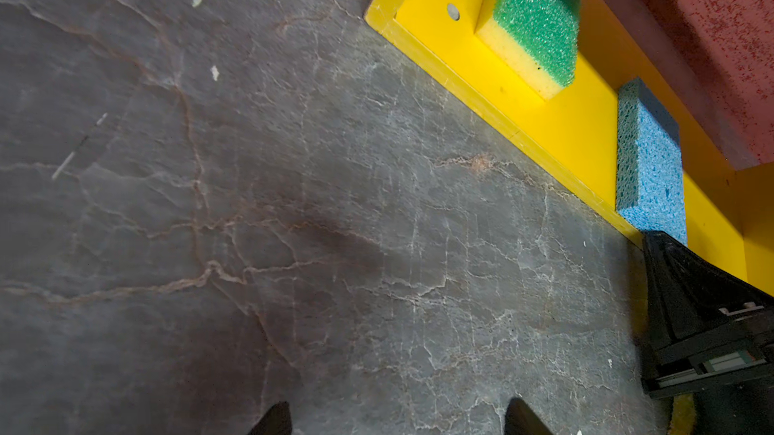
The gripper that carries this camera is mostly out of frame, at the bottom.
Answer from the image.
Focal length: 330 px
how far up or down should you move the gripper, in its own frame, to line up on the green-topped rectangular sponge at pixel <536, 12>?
10.9 centimeters up
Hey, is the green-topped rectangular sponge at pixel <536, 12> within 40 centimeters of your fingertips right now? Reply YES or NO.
YES
